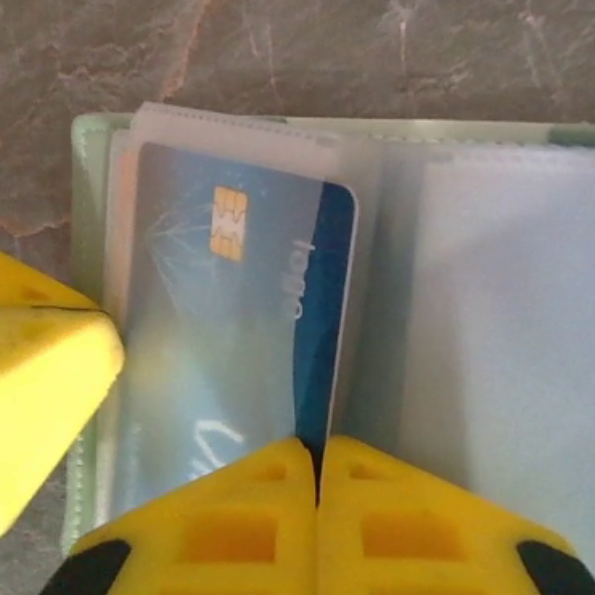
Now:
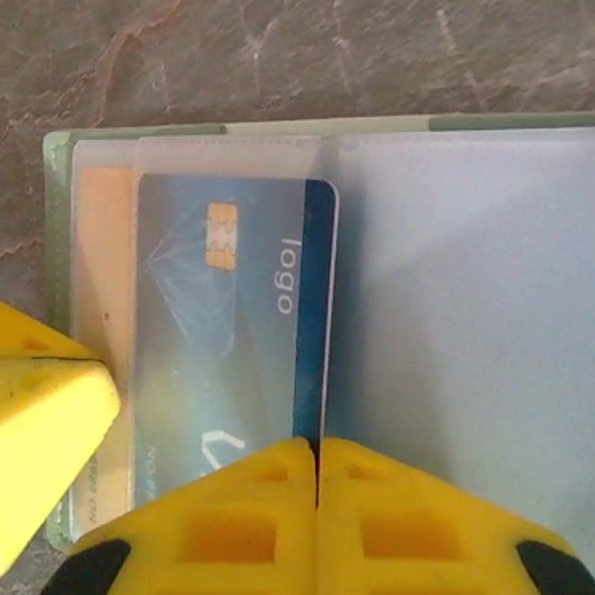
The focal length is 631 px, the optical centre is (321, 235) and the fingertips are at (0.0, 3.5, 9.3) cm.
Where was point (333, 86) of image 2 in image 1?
[515, 74]
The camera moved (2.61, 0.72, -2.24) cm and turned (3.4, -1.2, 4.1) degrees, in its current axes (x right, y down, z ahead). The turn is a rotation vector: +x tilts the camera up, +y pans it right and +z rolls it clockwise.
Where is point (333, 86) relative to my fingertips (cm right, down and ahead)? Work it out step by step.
In image 1: (515, 74)
Lens distortion: small
With the camera's turn undone = (515, 74) rotated by (-3.4, 1.2, -4.1) degrees = (516, 99)
Shift in x = 516 - 333 = 183 px
Pixels from centre = 516 - 321 = 195 px
Depth = (focal length * move right - pixels from centre * move ahead) / shift = (631 * 2.61 - 195 * (-2.24)) / 183 = (1646.91 - (-436.8)) / 183 = 2083.71 / 183 = 11.4 cm
Right of the camera = (x - centre x) * depth / focal length = (333 - 321) * 11.4 / 631 = 0.2 cm
Down from the camera = (y - centre y) * depth / focal length = (86 - 235) * 11.4 / 631 = -2.7 cm
Offset = (right, down, depth) - fingertips = (0.2, -2.7, 11.4) - (0.0, 3.5, 9.3) = (0.2, -6.2, 2.1) cm
Would closing now pinch that exact spot? no
